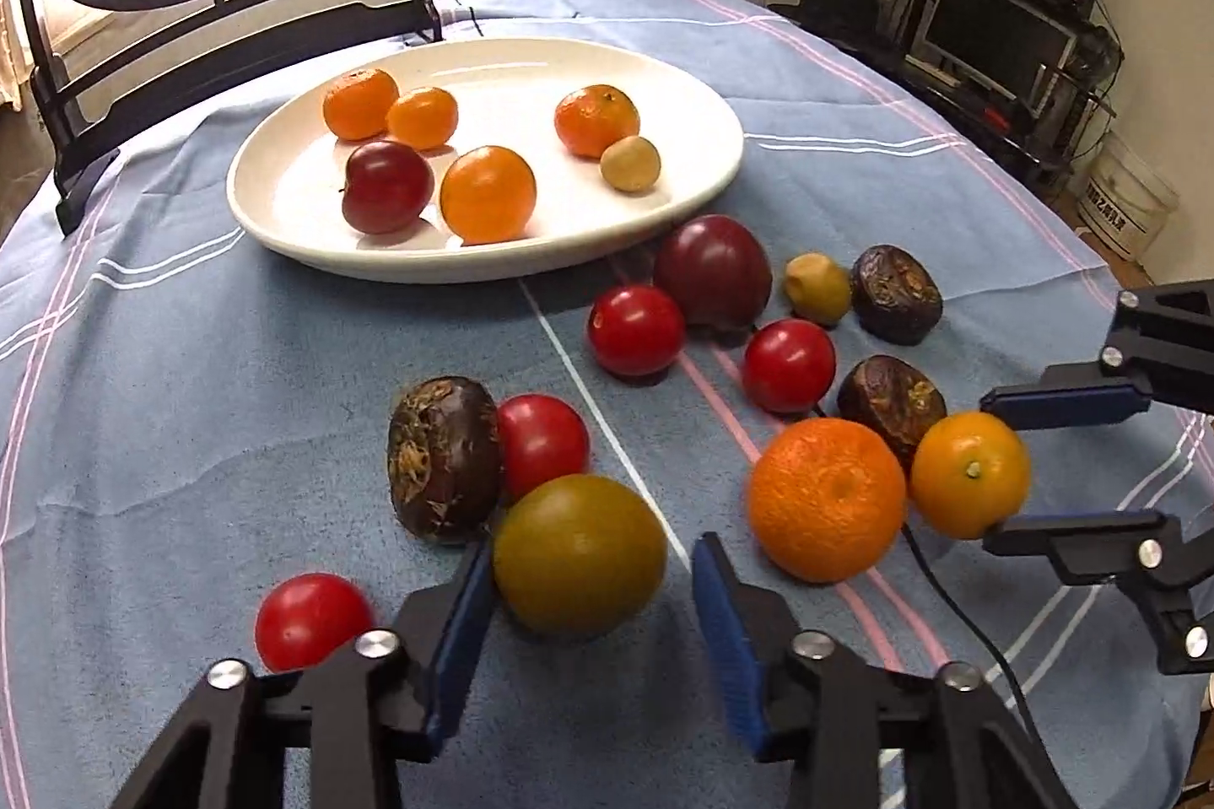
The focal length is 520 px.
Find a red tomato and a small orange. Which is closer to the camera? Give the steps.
Red tomato: at (635, 329), depth: about 15.3 cm
Small orange: at (828, 486), depth: about 11.7 cm
Depths: 11.7 < 15.3
Answer: small orange
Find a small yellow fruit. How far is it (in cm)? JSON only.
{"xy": [631, 165], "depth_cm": 20.5}
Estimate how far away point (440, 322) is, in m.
0.18
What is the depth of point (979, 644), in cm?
11.8
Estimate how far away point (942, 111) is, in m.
0.72
